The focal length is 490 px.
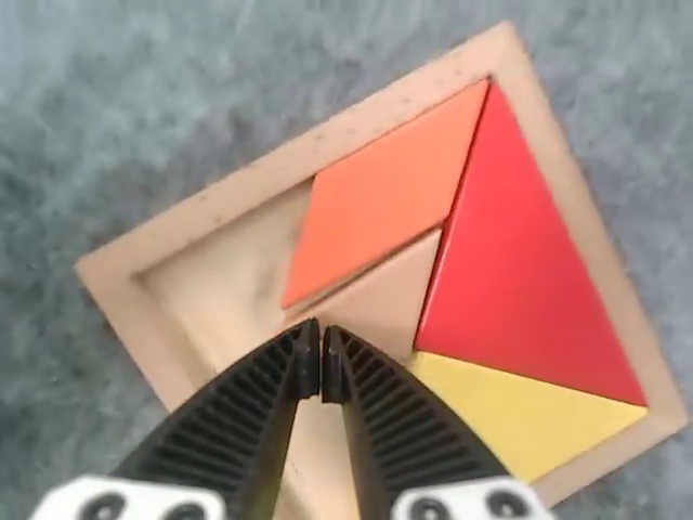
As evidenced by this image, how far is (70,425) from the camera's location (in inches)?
5.30

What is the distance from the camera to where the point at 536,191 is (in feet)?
0.425

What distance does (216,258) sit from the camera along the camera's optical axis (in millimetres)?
134

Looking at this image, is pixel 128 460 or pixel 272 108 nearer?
pixel 128 460

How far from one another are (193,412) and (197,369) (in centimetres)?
4.3

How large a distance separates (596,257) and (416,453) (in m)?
0.081

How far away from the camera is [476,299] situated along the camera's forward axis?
0.131 meters

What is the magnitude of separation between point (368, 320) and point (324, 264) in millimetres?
19

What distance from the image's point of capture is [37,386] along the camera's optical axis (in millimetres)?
131

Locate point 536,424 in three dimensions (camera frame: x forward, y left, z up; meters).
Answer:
(0.137, -0.054, -0.047)

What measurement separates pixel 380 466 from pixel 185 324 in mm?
74

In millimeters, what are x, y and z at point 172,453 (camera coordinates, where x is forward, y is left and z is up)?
(84, 29, -34)

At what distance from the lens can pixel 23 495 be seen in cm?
13.6

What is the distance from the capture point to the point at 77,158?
0.405 ft

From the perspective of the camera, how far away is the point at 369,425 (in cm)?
9.2

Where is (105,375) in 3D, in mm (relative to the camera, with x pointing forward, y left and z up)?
(133, 63, -33)

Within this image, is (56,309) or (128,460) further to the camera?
(56,309)

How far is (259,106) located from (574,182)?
3.36 inches

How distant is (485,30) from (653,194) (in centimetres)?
6.7

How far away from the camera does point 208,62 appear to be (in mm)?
124
